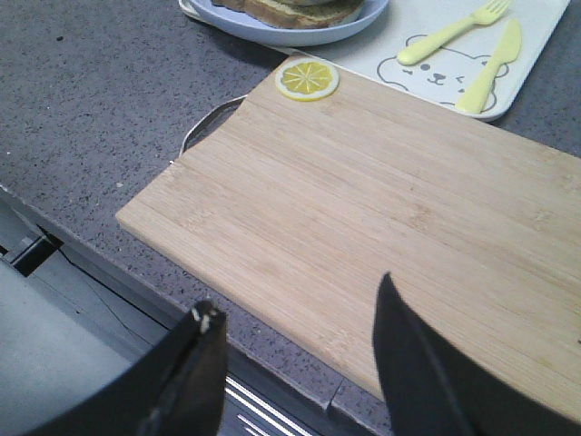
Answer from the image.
Query: Robot, how far forward along the tool axis is the wooden cutting board at pixel column 303, row 200 from your fingertips?
Result: Around 21.6 cm to go.
Query: Along the approach axis, how far is the yellow lemon at pixel column 305, row 79 ahead of the jaws?
Result: Still 32.7 cm.
Query: How far vertically does the yellow lemon at pixel column 305, row 79 sit from the gripper's forward line, in the gripper's own frame?
Result: A correction of 3.7 cm up.
Query: vertical gripper-frame offset to the bread at pixel column 281, row 15?
Result: About 9.2 cm up.
Query: What's the left-right separation from the fingertips to the bread at pixel column 281, row 15?
Result: Close to 1.2 cm left.
Query: Give the along-axis distance from the fingertip plane to the bread at pixel column 281, row 15.
Result: Something like 38.5 cm.
Query: So is the yellow lemon at pixel column 305, row 79 left of the fingers, or right of them?
Result: From what I can see, right.
Query: What's the left-right separation from the fingertips to the wooden cutting board at pixel column 303, row 200?
Result: 0.7 cm right or so.
